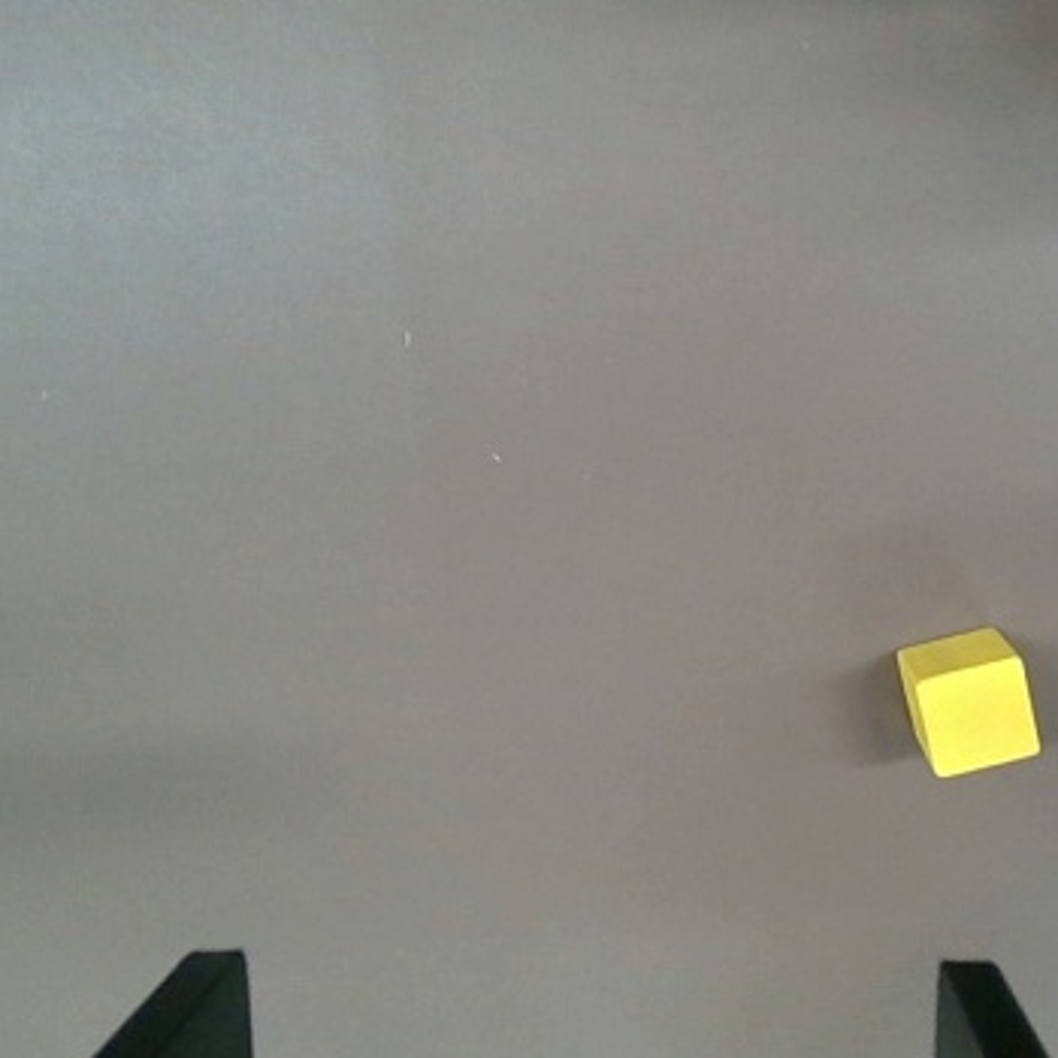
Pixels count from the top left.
| the yellow cube grasp width | 5 cm |
| range to the yellow cube | 52 cm |
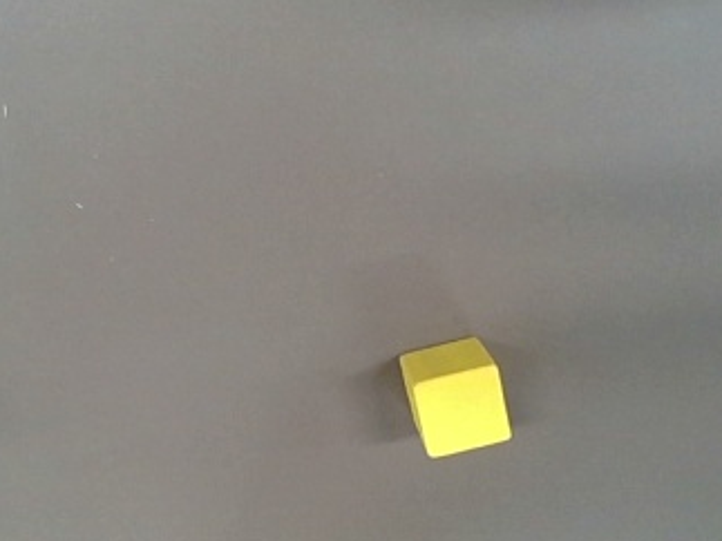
| range to the yellow cube | 49 cm |
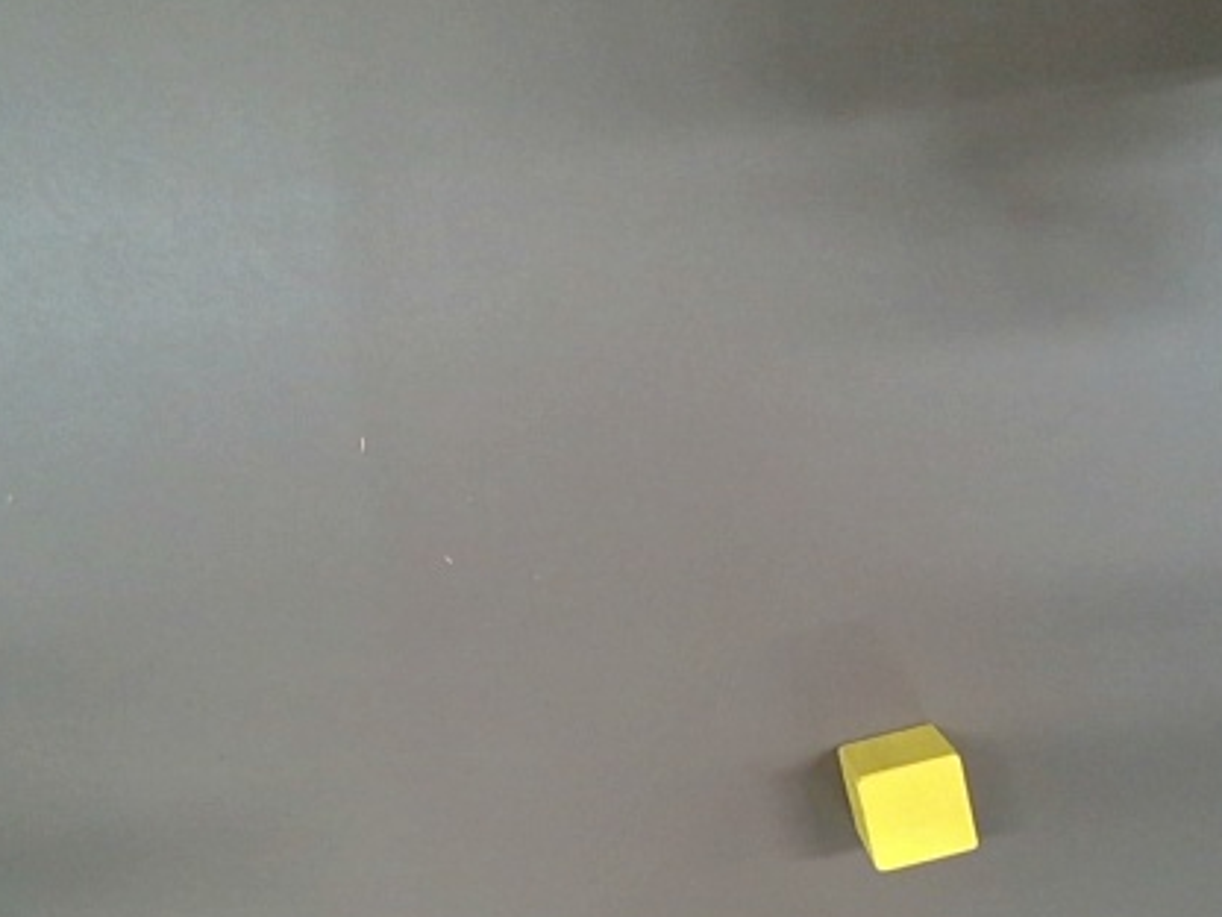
| range to the yellow cube | 52 cm |
